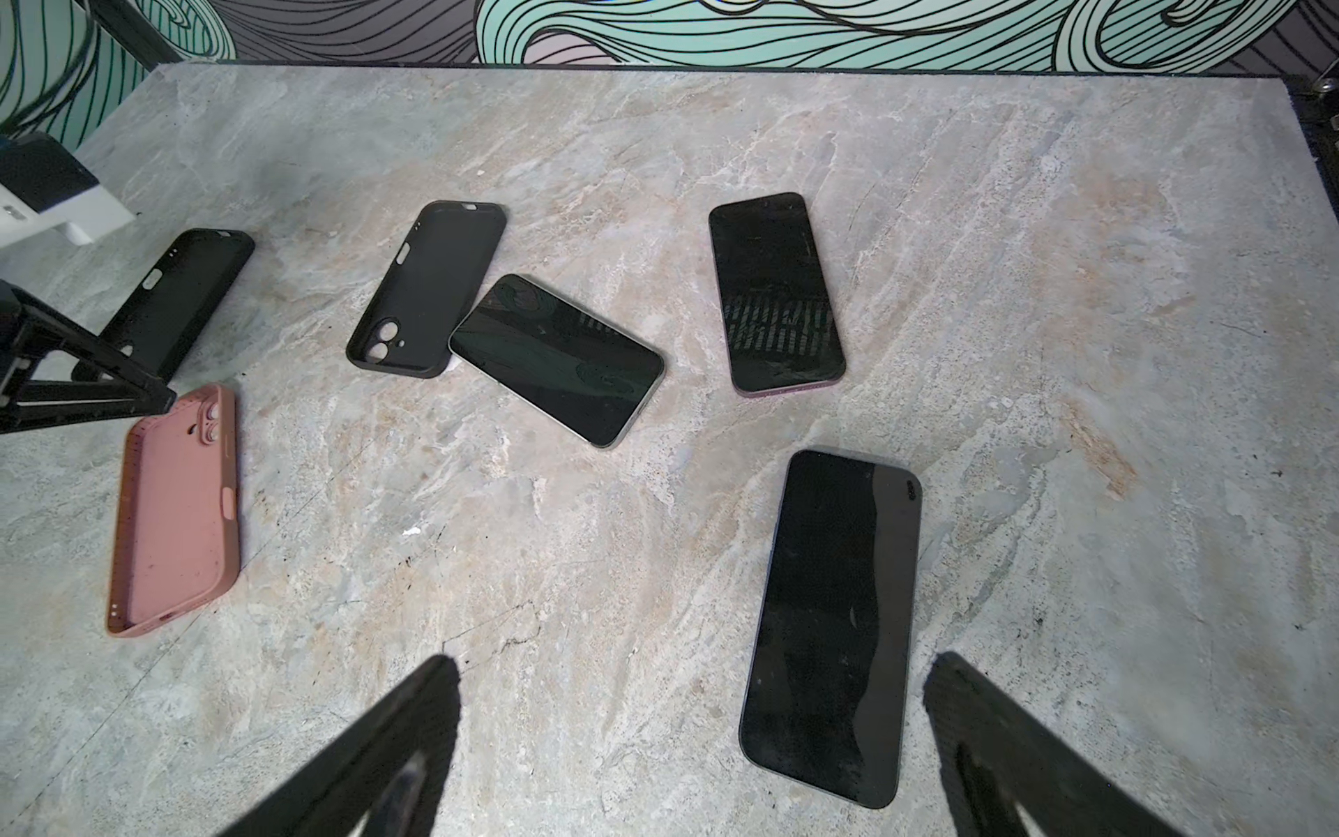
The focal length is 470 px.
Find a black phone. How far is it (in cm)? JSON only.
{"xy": [834, 623], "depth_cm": 23.2}
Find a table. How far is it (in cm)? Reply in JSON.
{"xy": [651, 181], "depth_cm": 38.4}
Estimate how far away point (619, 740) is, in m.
0.231
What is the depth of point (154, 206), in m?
0.456
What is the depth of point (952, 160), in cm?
35.4
